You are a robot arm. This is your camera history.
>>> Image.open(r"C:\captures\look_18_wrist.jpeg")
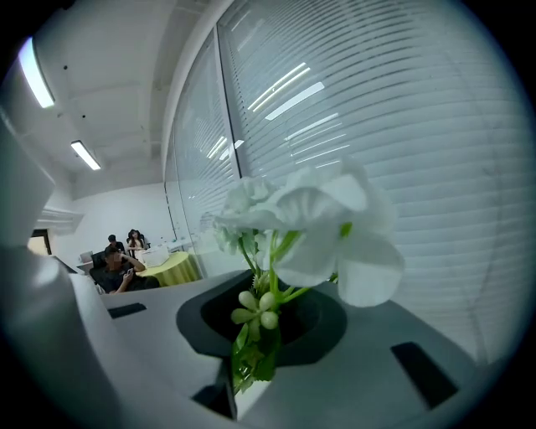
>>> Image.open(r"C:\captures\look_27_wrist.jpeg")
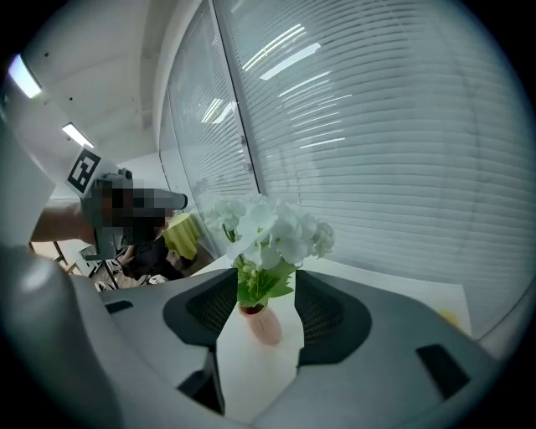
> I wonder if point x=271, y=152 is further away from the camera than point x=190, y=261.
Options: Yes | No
No
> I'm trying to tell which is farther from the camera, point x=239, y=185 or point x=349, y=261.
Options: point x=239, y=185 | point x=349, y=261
point x=239, y=185
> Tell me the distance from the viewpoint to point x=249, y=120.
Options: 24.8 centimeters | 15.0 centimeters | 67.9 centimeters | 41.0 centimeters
41.0 centimeters
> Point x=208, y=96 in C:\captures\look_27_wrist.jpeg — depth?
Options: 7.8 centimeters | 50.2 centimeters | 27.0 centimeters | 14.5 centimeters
50.2 centimeters
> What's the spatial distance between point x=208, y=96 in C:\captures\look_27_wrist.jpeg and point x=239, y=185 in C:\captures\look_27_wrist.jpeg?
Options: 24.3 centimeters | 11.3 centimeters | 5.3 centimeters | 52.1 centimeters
52.1 centimeters
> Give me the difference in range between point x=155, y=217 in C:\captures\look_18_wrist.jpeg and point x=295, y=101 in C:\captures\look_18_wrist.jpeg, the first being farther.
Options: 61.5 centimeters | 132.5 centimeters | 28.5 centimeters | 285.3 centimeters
285.3 centimeters
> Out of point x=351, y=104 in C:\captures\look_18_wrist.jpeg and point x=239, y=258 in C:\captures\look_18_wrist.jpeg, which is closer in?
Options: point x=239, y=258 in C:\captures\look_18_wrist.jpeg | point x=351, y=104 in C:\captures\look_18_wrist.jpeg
point x=351, y=104 in C:\captures\look_18_wrist.jpeg
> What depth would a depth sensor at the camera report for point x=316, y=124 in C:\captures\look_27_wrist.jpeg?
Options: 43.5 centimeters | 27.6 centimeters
27.6 centimeters
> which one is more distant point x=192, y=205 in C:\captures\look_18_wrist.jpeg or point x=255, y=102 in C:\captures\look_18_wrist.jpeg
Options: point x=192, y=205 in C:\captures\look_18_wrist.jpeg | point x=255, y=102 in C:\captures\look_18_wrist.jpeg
point x=192, y=205 in C:\captures\look_18_wrist.jpeg
